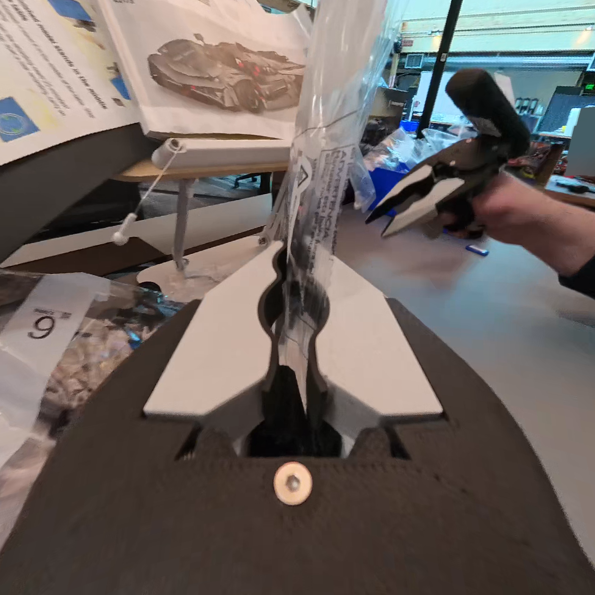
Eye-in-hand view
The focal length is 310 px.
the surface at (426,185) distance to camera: 36.5 centimetres
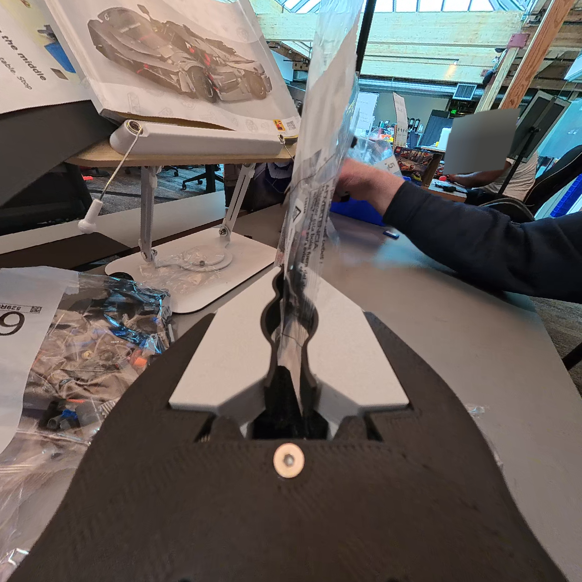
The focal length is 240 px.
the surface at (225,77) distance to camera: 30.1 centimetres
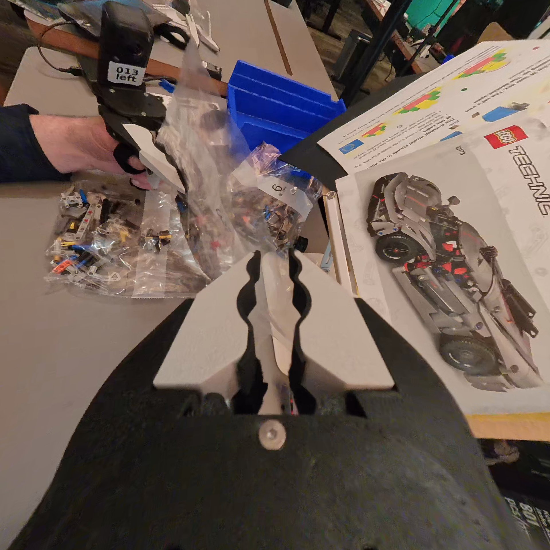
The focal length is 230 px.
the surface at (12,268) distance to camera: 29.8 centimetres
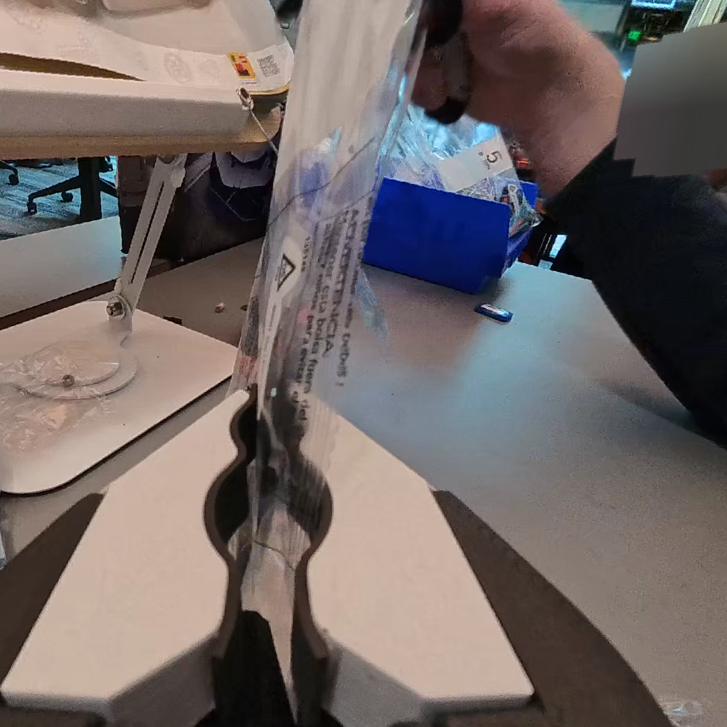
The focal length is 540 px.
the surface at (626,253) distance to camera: 43.4 centimetres
